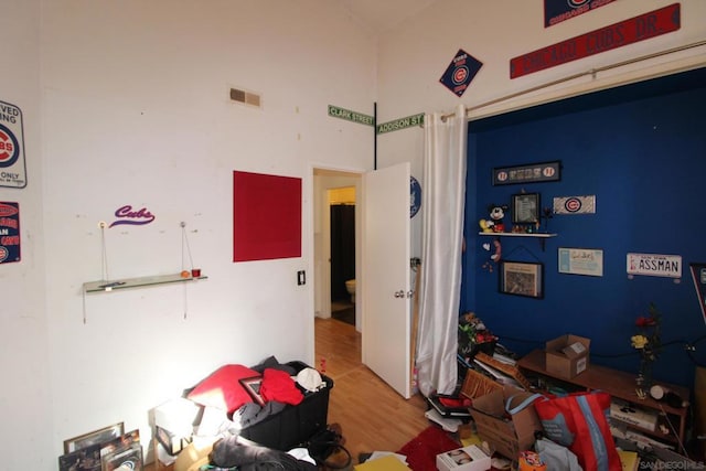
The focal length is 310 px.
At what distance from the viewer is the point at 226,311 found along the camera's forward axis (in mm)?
2334

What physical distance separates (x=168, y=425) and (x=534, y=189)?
3316 millimetres

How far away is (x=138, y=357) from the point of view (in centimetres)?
194

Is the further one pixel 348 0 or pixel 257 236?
pixel 348 0

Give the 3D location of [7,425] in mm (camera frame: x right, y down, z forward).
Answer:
(-1586, 870, 1425)

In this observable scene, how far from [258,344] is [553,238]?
2.68 meters

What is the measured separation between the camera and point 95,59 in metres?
1.77

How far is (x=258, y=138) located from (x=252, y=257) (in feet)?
3.10

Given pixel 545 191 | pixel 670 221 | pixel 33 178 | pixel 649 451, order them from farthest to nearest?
pixel 545 191 > pixel 670 221 > pixel 649 451 > pixel 33 178

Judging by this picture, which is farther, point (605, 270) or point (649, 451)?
point (605, 270)

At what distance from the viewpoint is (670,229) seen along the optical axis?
222 centimetres

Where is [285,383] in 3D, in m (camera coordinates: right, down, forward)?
(-0.47, 1.03, 2.16)

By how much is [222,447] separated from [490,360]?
2087 millimetres

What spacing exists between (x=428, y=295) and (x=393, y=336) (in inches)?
20.5

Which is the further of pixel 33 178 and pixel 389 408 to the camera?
pixel 389 408

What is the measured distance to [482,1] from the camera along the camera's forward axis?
2.46 m

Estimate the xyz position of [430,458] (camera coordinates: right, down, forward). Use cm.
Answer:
(50, 145, 202)

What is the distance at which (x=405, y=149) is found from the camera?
311 cm

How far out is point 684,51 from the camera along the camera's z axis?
65.5 inches

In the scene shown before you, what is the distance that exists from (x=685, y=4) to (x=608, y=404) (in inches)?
88.8

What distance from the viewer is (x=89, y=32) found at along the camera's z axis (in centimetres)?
175

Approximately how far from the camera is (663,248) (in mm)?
2250

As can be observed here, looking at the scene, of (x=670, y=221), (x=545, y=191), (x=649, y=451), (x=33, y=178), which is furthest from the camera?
(x=545, y=191)
